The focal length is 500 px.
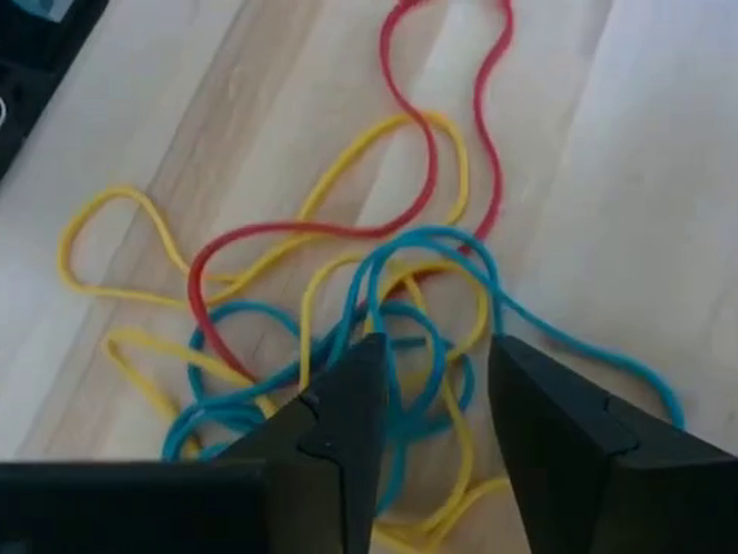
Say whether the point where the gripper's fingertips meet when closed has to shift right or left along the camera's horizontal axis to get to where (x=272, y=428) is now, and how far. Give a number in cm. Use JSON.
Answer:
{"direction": "left", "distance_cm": 3.0}

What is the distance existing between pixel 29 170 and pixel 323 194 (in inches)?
4.58

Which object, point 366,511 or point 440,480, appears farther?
point 440,480

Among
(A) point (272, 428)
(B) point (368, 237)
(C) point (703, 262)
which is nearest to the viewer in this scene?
(A) point (272, 428)

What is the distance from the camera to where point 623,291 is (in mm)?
110

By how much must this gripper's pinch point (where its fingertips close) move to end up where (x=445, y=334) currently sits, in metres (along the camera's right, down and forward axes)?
(0.001, -0.004, 0.011)

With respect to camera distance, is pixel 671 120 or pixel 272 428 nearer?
pixel 272 428

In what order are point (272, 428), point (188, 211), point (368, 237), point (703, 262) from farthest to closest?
1. point (188, 211)
2. point (368, 237)
3. point (703, 262)
4. point (272, 428)

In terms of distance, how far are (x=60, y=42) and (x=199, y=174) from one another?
0.331 feet

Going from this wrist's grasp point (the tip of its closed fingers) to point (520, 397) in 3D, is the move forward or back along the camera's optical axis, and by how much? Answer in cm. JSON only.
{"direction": "back", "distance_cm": 2.3}

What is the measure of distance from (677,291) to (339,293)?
0.080m

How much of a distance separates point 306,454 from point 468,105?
0.110 m

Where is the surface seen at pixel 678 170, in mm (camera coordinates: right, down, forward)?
(74, -25, 114)

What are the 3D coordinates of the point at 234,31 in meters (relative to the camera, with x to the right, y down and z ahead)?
(-0.046, -0.085, 0.175)

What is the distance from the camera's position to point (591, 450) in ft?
0.205

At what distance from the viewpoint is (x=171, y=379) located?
0.139 m

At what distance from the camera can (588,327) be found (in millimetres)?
110

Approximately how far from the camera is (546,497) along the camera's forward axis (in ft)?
0.250

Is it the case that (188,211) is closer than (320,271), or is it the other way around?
(320,271)

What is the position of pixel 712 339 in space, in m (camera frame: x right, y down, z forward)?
(0.073, 0.013, 0.101)

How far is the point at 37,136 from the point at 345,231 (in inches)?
5.24

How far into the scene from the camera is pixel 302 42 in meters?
0.164

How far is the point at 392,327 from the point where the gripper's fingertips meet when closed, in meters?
0.020

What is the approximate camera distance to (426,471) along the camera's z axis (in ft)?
0.364

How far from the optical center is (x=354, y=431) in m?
0.067

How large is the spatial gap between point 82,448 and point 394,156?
117 mm

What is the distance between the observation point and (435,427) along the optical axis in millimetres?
113
